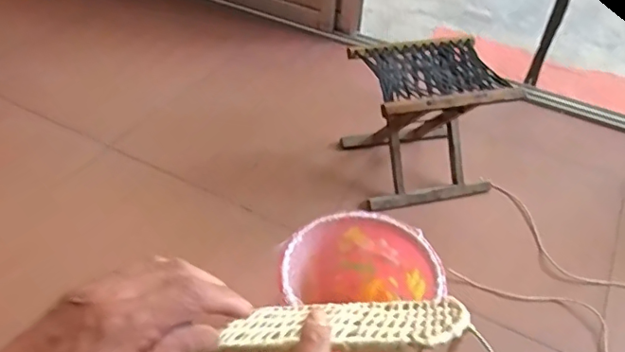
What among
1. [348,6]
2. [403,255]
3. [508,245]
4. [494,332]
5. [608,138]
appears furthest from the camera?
[348,6]

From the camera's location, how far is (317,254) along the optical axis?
92.3cm

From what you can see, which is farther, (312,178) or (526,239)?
(312,178)

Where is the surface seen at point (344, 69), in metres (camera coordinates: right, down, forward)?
(0.099, -0.333, 1.675)

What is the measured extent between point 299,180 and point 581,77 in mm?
1179

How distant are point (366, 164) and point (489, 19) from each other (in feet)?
4.240

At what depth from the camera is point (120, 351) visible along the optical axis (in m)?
0.305

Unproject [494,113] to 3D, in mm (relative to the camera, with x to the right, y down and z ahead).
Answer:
(526, -182, 1546)

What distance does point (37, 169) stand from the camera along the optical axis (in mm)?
1274

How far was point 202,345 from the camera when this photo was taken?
1.097 feet

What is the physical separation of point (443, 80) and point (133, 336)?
39.24 inches

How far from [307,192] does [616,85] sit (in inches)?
48.63

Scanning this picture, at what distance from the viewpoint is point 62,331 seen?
0.304 metres

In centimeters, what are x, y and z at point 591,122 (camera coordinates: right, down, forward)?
(76.5, -14.7, 146.8)

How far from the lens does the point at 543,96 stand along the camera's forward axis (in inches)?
60.54

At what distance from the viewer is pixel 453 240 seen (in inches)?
44.95

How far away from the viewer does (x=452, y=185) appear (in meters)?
1.273

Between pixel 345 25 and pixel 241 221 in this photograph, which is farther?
pixel 345 25

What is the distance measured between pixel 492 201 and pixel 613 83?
3.047 ft

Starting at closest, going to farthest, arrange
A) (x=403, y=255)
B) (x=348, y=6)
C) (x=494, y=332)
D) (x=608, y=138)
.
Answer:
(x=403, y=255)
(x=494, y=332)
(x=608, y=138)
(x=348, y=6)

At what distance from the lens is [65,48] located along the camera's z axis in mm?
1784

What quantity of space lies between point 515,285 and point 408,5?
1.551 meters

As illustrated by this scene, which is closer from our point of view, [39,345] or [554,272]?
[39,345]
